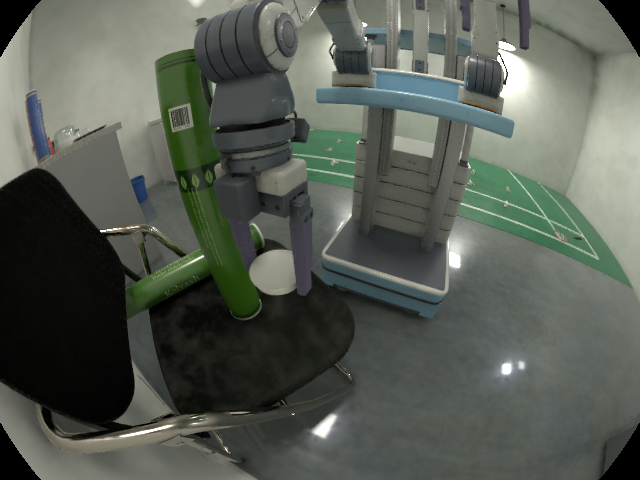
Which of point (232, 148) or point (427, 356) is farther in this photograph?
point (427, 356)

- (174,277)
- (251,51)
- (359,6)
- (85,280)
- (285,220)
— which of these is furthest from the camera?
(359,6)

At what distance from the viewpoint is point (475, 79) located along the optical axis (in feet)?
1.143

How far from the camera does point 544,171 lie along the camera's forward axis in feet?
8.364

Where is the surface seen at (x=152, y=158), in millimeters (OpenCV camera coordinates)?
(-2201, -1071, 2198)

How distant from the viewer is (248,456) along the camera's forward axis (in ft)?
1.494

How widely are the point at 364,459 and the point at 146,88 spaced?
368.3 centimetres

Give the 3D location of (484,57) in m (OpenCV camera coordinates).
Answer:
(0.417, -0.462, 0.311)

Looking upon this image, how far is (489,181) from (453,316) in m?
2.517

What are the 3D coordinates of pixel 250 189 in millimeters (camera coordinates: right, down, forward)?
(-54, -39, 164)

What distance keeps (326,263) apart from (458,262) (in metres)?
0.858

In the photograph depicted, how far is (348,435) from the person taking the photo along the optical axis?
53.3 centimetres

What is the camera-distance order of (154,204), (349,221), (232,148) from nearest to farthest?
(232,148) < (349,221) < (154,204)

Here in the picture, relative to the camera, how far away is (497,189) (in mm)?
2151

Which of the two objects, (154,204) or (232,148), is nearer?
(232,148)

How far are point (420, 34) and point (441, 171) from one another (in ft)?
1.612

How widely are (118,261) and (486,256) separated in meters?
1.787

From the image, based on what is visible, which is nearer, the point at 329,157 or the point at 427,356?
the point at 427,356

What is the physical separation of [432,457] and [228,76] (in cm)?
101.2

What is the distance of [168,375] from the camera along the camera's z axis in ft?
0.973

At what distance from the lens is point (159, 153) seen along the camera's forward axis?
207.5 centimetres

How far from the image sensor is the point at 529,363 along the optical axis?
0.598 meters

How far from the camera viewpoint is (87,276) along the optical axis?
208 millimetres
